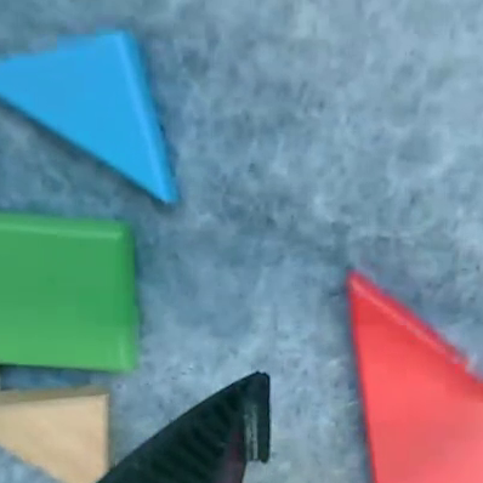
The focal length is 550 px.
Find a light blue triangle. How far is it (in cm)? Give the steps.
Pixel: (84, 100)
Endpoints: (66, 141), (132, 36)
Size in pixels = sqrt((132 - 66)^2 + (141 - 36)^2) = 124 px
True size: about 2.6 cm
Distance = focal length * true size / size in pixels = 550 * 2.6 / 124 = 11.5 cm
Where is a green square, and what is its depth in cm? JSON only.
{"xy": [50, 288], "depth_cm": 12.7}
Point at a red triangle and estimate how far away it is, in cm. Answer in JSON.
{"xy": [424, 421], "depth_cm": 14.2}
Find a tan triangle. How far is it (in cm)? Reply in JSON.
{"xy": [43, 432], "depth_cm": 13.9}
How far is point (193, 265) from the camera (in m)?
0.131
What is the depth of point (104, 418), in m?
0.141
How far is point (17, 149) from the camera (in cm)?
12.3
